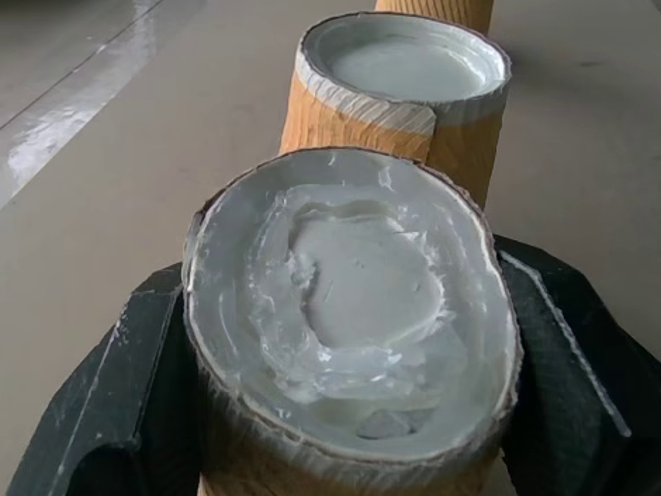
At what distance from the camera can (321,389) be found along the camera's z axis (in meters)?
0.066

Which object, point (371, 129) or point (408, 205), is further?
point (371, 129)

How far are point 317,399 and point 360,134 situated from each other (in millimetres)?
75

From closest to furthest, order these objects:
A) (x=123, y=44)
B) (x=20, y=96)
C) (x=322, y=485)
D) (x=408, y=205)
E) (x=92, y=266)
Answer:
(x=322, y=485) < (x=408, y=205) < (x=92, y=266) < (x=20, y=96) < (x=123, y=44)

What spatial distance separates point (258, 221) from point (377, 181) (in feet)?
0.070

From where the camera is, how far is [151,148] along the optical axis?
0.252m

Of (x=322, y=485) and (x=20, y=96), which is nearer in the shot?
(x=322, y=485)

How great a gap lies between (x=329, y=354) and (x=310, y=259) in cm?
1.6

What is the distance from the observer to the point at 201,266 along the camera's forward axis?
7.5 centimetres

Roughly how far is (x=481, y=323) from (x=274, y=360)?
1.08 inches

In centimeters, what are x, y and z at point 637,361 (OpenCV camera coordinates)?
(3.4, 1.3, 6.4)

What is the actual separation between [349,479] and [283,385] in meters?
0.013

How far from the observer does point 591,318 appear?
6.8 cm

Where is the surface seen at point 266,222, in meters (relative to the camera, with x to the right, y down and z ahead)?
(-0.010, -0.004, 0.084)

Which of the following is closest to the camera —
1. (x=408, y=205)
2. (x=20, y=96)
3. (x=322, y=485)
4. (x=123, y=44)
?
(x=322, y=485)

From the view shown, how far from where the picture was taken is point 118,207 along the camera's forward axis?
220 millimetres

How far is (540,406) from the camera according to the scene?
0.069 m

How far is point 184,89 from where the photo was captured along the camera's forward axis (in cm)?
29.3

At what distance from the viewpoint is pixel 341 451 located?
61mm

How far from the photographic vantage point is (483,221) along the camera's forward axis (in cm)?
8.6

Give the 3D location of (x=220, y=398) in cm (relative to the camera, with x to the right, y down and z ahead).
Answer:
(-1.3, 1.8, 6.5)

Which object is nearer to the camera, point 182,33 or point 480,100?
point 480,100
